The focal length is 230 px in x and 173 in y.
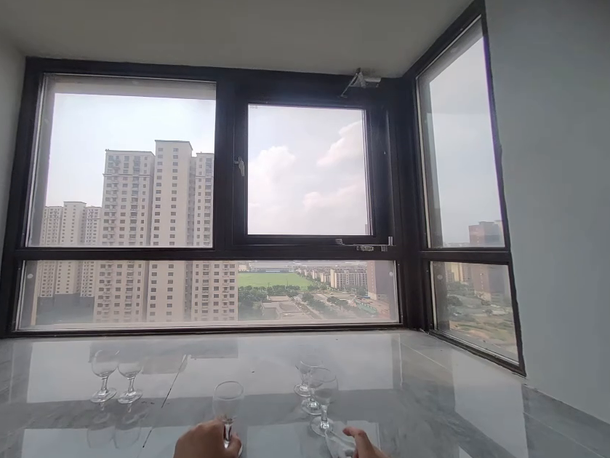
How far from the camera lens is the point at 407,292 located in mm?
1171

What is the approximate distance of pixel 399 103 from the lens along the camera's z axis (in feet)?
4.022

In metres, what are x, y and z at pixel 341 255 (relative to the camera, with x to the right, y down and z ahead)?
(0.158, 0.166, 1.123)

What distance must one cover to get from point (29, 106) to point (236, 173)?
0.942m

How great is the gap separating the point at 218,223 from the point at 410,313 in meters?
1.030

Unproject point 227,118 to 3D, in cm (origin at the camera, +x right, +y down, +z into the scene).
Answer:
(-35.0, -65.4, 98.5)

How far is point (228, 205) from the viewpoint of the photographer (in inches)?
37.87

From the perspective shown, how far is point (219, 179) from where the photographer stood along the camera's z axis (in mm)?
955

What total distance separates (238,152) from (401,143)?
0.772 metres

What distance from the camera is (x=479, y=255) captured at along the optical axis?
4.004 feet

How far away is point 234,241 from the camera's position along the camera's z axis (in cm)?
96.2

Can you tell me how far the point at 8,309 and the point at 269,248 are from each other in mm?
1207

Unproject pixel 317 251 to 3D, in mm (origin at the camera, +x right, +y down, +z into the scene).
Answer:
(47, 141, 1107)

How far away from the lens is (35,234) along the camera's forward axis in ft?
2.580

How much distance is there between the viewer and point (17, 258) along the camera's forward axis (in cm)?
72.5

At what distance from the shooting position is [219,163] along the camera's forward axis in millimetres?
960
